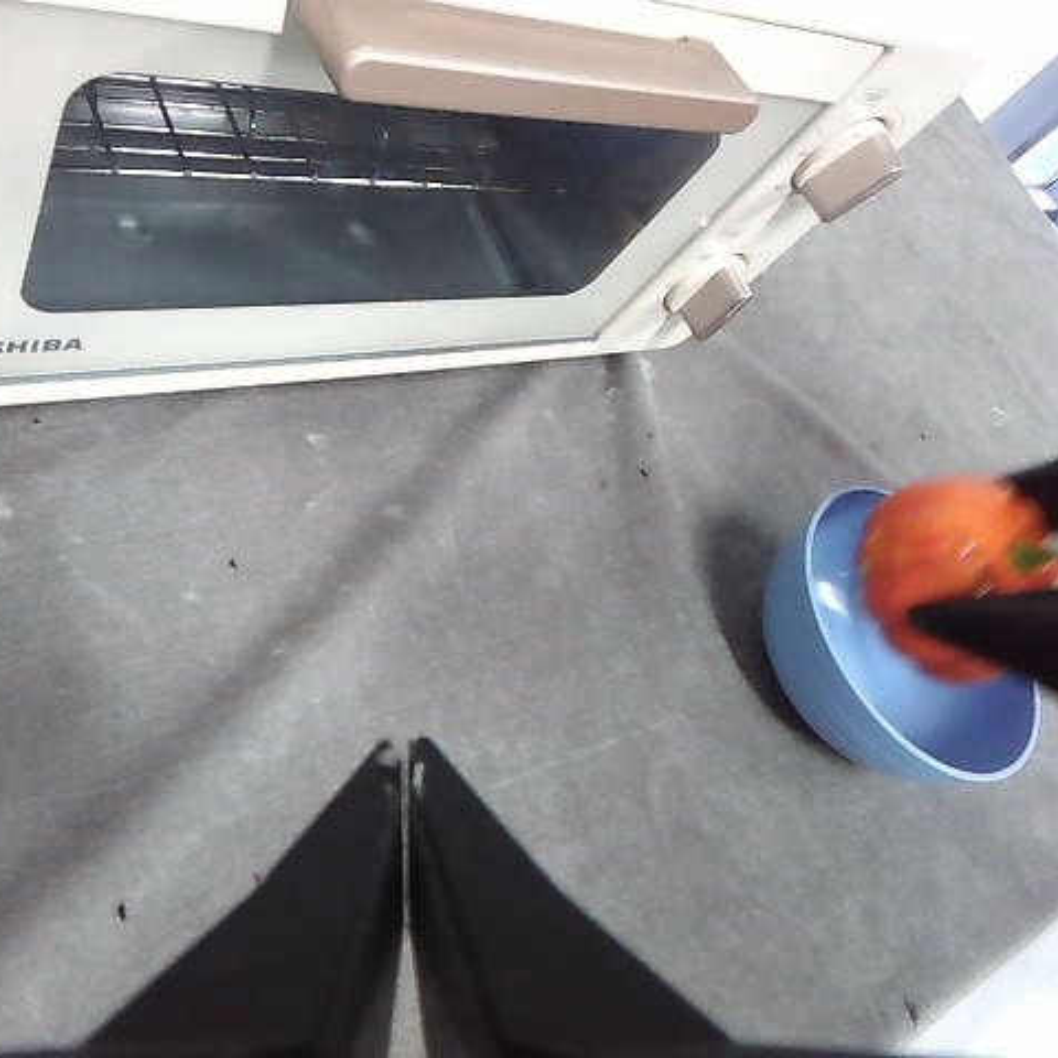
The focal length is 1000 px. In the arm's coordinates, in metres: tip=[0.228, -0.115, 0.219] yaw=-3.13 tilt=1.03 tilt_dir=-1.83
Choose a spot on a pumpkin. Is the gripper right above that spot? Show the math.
Pumpkin: pixel (946, 549)
Where the gripper would land: (122, 1002)
Gap right in the picture: about 0.242 m
Gap up in the picture: about 0.142 m
Picture right, in the arm's axes = (cos(yaw), sin(yaw)) = (cos(-3.13), sin(-3.13)) = (-1.000, -0.012)
Picture up, in the arm's axes = (-sin(yaw), cos(yaw)) = (0.012, -1.000)
Move = gap right * picture right + gap up * picture up = 0.242 * (-1.000, -0.012) + 0.142 * (0.012, -1.000) = (-0.240, -0.145) m
Target = tip + move = (0.228, -0.115) + (-0.240, -0.145) = (-0.012, -0.260) m
Length of the move = sqrt((-0.240)^2 + (-0.145)^2) = 0.280 m
Lined up (within 0.02 m)? 0.280 >= 0.02, so no
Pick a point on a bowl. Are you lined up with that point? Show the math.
Bowl: pixel (854, 710)
Where the gripper would land: (122, 1002)
Gap right in the picture: about 0.269 m
Gap up in the picture: about 0.121 m
Picture right, in the arm's axes = (cos(yaw), sin(yaw)) = (cos(-3.13), sin(-3.13)) = (-1.000, -0.012)
Picture up, in the arm's axes = (-sin(yaw), cos(yaw)) = (0.012, -1.000)
Move = gap right * picture right + gap up * picture up = 0.269 * (-1.000, -0.012) + 0.121 * (0.012, -1.000) = (-0.268, -0.124) m
Target = tip + move = (0.228, -0.115) + (-0.268, -0.124) = (-0.040, -0.239) m
Length of the move = sqrt((-0.268)^2 + (-0.124)^2) = 0.295 m
Lined up (within 0.02 m)? 0.295 >= 0.02, so no
